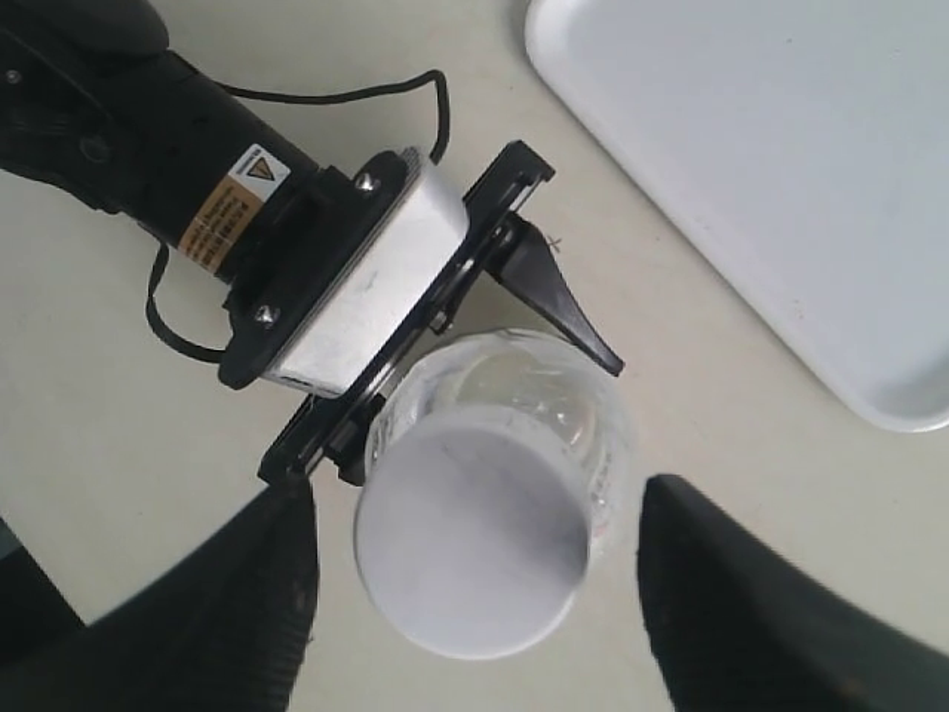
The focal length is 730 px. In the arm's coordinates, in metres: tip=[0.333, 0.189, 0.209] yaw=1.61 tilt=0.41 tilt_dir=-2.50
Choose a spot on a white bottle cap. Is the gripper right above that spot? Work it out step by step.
White bottle cap: pixel (472, 537)
Where the gripper would land: (482, 533)
Gap right in the image ≈ -0.001 m
Gap up in the image ≈ 0.001 m
Image right, in the arm's axes = (cos(yaw), sin(yaw)) = (cos(1.61), sin(1.61)) = (-0.039, 0.999)
Image up, in the arm's axes = (-sin(yaw), cos(yaw)) = (-0.999, -0.039)
Move = gap right × image right + gap up × image up = -0.001 × (-0.039, 0.999) + 0.001 × (-0.999, -0.039) = (-0.001, -0.001) m
Target = tip + move = (0.333, 0.189) + (-0.001, -0.001) = (0.332, 0.188) m
Length of the move = √((-0.001)² + (-0.001)²) = 0.001 m
Lined up (within 0.02 m)? 0.001 < 0.02, so yes
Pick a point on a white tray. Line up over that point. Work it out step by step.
White tray: pixel (782, 126)
Where the gripper would land: (482, 533)
Gap right in the image ≈ 0.084 m
Gap up in the image ≈ 0.122 m
Image right, in the arm's axes = (cos(yaw), sin(yaw)) = (cos(1.61), sin(1.61)) = (-0.039, 0.999)
Image up, in the arm's axes = (-sin(yaw), cos(yaw)) = (-0.999, -0.039)
Move = gap right × image right + gap up × image up = 0.084 × (-0.039, 0.999) + 0.122 × (-0.999, -0.039) = (-0.125, 0.079) m
Target = tip + move = (0.333, 0.189) + (-0.125, 0.079) = (0.208, 0.268) m
Length of the move = √((-0.125)² + 0.079²) = 0.148 m
Already lined up (within 0.02 m)? 0.148 ≥ 0.02, so no
